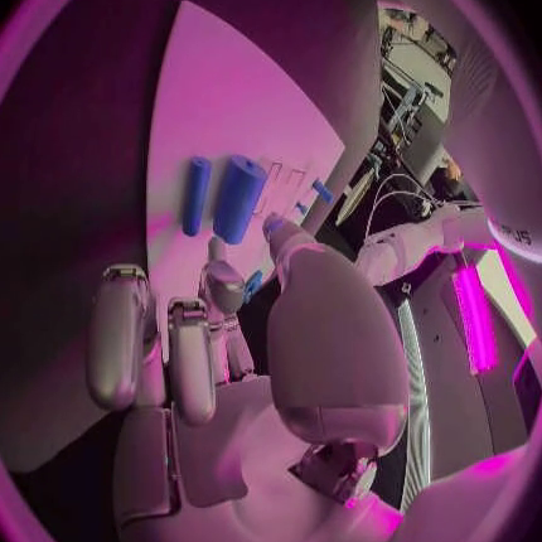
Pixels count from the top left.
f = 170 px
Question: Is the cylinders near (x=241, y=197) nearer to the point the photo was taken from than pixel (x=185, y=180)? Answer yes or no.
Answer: no

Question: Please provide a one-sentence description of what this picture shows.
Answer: A robotic hand reaches towards a pale surface holding several blue objects, including two cylinders, in a scene tinted with pink light.

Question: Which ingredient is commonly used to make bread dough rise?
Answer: Yeast

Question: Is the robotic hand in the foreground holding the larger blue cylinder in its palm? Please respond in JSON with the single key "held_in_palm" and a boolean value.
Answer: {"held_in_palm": false}

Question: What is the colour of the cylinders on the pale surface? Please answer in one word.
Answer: Blue

